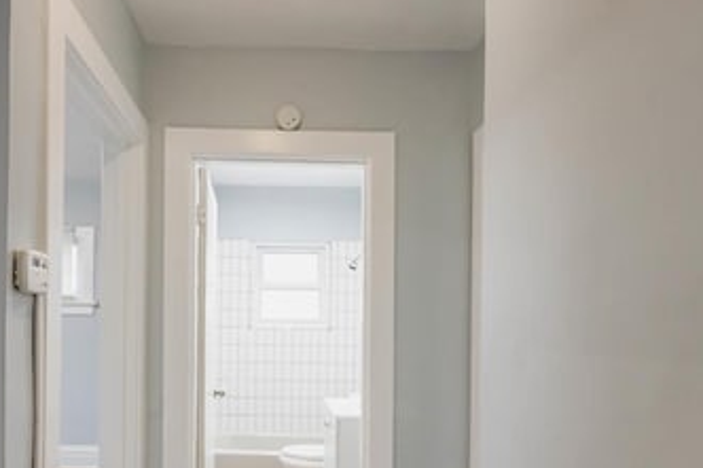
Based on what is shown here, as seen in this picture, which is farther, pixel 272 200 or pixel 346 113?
pixel 272 200

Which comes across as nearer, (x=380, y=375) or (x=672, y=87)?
(x=672, y=87)

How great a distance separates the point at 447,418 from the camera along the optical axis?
2.60 m

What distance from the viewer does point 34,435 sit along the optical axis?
1.27m

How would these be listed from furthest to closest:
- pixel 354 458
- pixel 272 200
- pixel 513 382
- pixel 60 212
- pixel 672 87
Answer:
1. pixel 272 200
2. pixel 354 458
3. pixel 60 212
4. pixel 513 382
5. pixel 672 87

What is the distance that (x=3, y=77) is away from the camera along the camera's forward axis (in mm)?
1227

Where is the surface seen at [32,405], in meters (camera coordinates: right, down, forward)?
(-0.69, 0.37, 1.27)

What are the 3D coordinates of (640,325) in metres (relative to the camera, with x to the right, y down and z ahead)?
(0.34, 0.11, 0.81)

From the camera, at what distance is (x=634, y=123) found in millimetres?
860

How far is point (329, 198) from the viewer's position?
5359 mm

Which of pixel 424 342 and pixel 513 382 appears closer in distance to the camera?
pixel 513 382

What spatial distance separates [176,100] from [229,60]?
0.90ft

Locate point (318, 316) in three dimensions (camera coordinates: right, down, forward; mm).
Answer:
(-281, 680, 5152)

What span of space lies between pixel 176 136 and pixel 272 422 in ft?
9.85

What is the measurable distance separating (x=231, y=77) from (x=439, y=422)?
165 cm

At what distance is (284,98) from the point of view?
8.89ft

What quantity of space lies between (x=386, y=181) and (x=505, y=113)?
54.5 inches

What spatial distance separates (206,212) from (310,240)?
8.15 ft

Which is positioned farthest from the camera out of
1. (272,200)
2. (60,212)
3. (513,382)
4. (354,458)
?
(272,200)

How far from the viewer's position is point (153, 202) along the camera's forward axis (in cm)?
256

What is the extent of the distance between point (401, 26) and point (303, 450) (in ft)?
8.82

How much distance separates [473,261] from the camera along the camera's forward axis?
268 cm

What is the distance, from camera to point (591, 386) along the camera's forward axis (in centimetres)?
92
